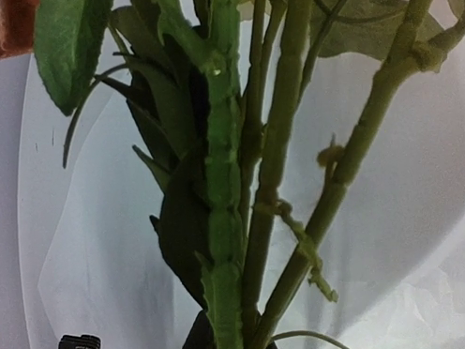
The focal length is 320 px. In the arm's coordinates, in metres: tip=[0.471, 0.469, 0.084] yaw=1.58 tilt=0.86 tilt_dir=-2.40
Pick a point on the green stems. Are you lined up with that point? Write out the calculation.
Green stems: at (227, 178)
Going straight down, the gripper lands at: (324, 274)
Offset right in the image: about 0.017 m, after correcting for the viewing angle (in raw pixels, the point is left of the landing spot)
Offset up in the image: about 0.043 m
Image right, in the arm's axes = (cos(yaw), sin(yaw)) = (cos(1.58), sin(1.58)) = (-0.009, 1.000)
Image up, in the arm's axes = (-sin(yaw), cos(yaw)) = (-1.000, -0.009)
Move = offset right * image right + offset up * image up = 0.017 * (-0.009, 1.000) + 0.043 * (-1.000, -0.009) = (-0.043, 0.017) m
New position = tip + move = (0.471, 0.469) + (-0.043, 0.017) = (0.428, 0.486) m
Distance to move = sqrt((-0.043)^2 + 0.017^2) = 0.046 m
Lined up (within 0.02 m)? 0.046 >= 0.02, so no
